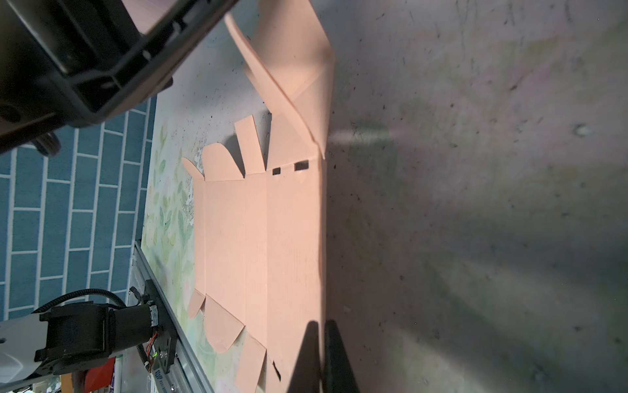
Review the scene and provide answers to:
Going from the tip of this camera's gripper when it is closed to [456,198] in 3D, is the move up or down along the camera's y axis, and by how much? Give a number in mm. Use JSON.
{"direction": "up", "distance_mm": 54}

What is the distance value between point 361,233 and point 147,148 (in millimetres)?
703

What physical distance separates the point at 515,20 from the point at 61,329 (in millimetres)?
551

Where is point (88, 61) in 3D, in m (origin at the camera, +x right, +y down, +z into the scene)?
(-0.086, -0.050, 0.083)

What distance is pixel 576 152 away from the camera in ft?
0.274

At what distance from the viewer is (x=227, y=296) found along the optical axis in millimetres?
231

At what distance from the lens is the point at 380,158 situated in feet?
0.448

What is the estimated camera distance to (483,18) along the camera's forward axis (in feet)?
0.345

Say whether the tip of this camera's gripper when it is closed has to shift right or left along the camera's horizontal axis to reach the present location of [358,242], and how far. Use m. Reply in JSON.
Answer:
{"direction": "right", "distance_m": 0.026}

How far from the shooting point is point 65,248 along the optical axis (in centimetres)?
53.6

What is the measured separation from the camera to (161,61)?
8.6cm

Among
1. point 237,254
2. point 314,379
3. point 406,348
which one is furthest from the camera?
point 237,254

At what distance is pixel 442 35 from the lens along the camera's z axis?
0.382 ft

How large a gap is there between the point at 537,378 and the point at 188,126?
1.519ft

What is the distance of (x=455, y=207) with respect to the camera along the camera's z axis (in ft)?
0.357

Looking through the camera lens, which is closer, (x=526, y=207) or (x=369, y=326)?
(x=526, y=207)

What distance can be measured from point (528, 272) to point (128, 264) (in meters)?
0.842

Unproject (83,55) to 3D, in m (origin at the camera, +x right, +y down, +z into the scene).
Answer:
(-0.087, -0.052, 0.082)

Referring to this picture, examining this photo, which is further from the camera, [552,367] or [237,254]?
[237,254]

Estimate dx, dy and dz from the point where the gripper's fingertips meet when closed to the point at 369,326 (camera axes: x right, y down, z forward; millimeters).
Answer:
(31, 19, 41)

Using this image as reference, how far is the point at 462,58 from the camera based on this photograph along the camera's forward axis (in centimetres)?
11.0

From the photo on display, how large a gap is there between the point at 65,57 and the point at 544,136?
181 millimetres

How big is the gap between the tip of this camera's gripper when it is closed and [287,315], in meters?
0.049

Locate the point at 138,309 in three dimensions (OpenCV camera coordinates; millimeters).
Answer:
(-326, 175, 398)

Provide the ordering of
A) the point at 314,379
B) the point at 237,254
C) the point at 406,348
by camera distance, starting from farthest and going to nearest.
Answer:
the point at 237,254, the point at 406,348, the point at 314,379
